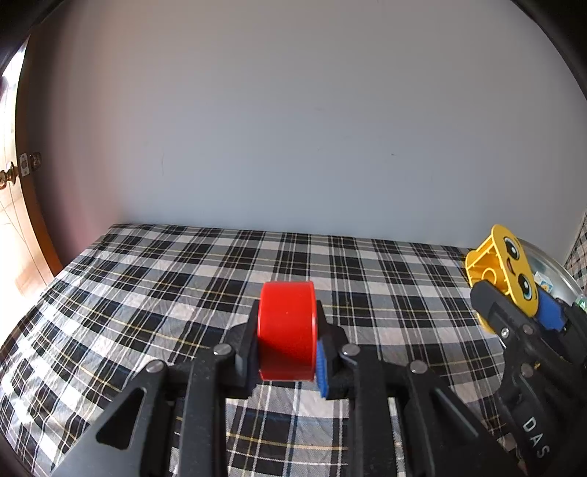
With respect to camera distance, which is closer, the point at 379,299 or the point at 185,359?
the point at 185,359

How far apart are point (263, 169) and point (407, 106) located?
22.9 cm

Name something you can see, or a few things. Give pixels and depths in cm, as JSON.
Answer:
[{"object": "red tape roll", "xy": [287, 327], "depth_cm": 9.4}, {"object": "checked cloth", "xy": [147, 294], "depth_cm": 21.6}]

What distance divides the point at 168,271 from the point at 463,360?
344 mm

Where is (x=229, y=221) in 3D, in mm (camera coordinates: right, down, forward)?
(-93, -46, 350)

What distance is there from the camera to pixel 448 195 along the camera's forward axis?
0.936 feet

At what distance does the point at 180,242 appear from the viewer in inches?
12.26

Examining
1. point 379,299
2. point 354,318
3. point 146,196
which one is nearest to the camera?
point 354,318

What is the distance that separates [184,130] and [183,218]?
0.151 meters

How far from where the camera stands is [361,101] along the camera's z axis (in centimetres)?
24.0

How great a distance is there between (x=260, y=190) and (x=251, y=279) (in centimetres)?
14.0

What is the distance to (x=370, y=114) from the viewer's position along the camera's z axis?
0.814 ft

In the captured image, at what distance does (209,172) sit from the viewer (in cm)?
31.3

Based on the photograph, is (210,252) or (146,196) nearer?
(210,252)

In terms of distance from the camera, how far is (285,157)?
29.4 cm

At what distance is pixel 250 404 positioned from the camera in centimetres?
13.0

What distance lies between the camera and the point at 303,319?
0.096 m

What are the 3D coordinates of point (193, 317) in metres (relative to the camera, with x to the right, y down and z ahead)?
(-0.090, 0.065, 0.196)
